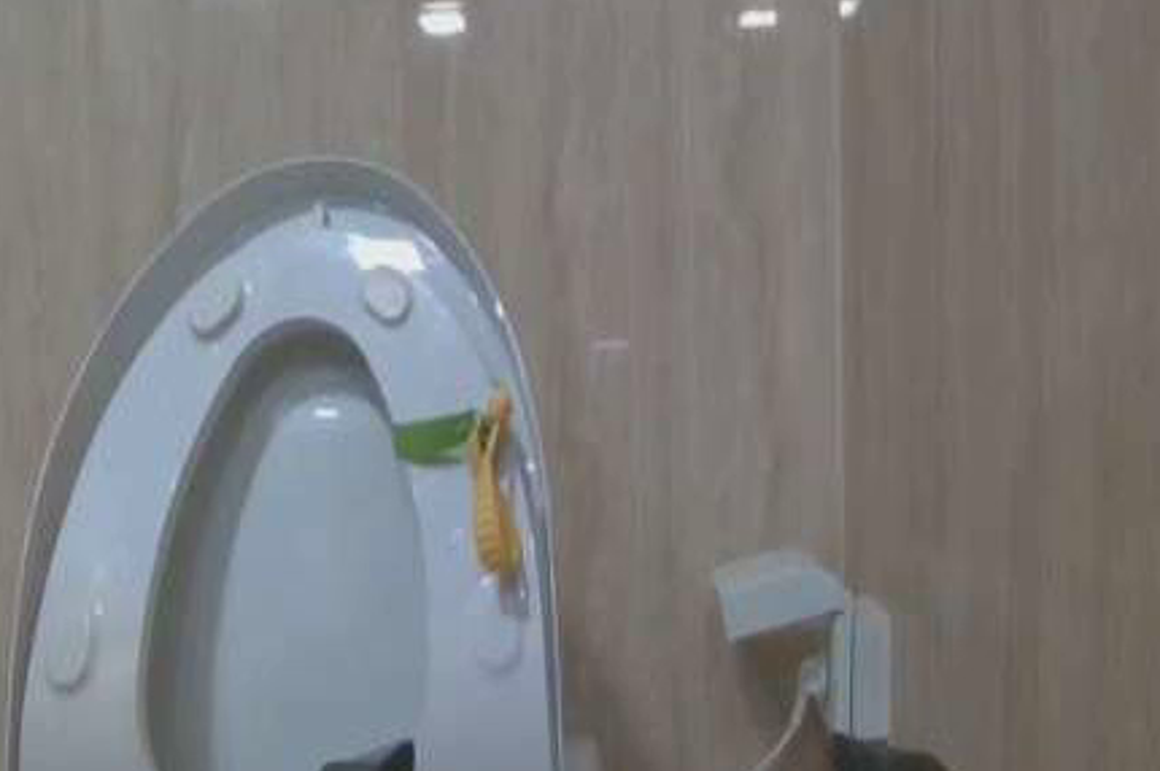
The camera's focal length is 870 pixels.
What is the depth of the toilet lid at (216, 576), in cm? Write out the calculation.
True size ≈ 37.4 cm
Edges: (22, 585), (548, 563)
Size in the image = sqrt((548 - 22)^2 + (585 - 563)^2) = 526 px
Depth = focal length * true size / size in the image = 870 * 37.4 / 526 = 61.9 cm
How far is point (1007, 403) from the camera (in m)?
0.580
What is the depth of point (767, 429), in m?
0.955
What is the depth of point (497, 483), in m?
0.586
